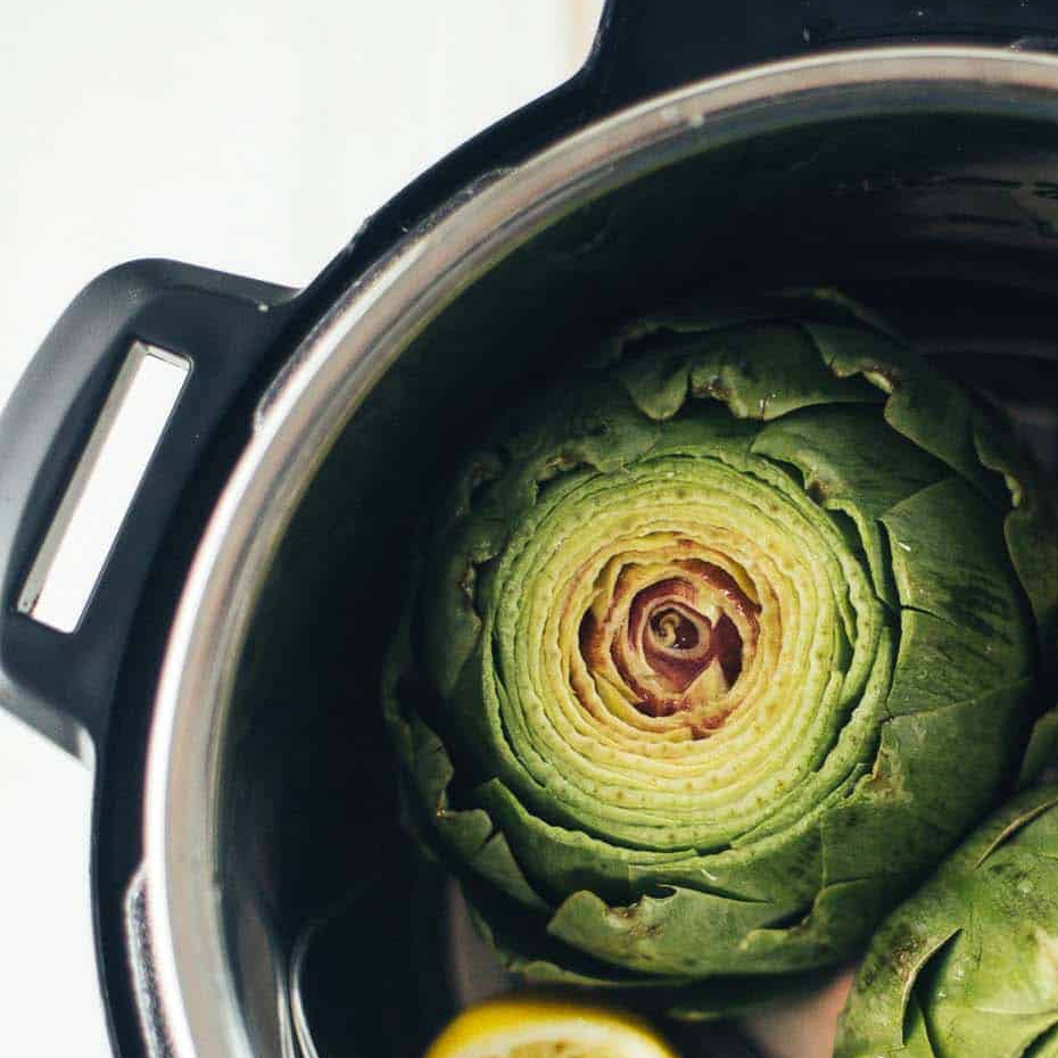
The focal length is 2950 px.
The estimated width of the artichoke at pixel (725, 653) is 4.1 inches.
From where the picture was taken, the artichoke at pixel (725, 653) is about 16.4 inches away.
